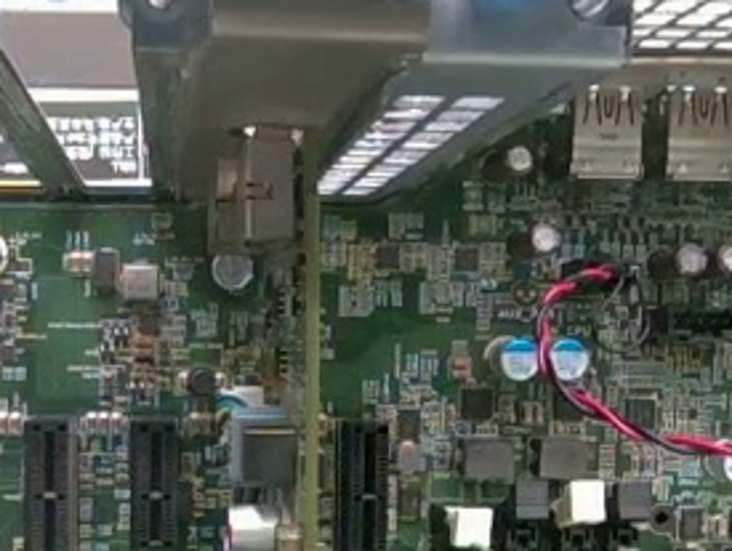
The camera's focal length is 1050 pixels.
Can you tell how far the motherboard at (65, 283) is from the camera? 20.2 cm
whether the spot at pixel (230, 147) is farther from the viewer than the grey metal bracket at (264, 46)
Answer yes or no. yes
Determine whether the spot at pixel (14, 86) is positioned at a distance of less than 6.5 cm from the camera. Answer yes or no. no
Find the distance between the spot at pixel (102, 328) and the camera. 20.3 cm
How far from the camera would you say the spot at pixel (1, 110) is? 12.9 cm
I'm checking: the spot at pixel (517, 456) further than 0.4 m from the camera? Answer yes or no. no
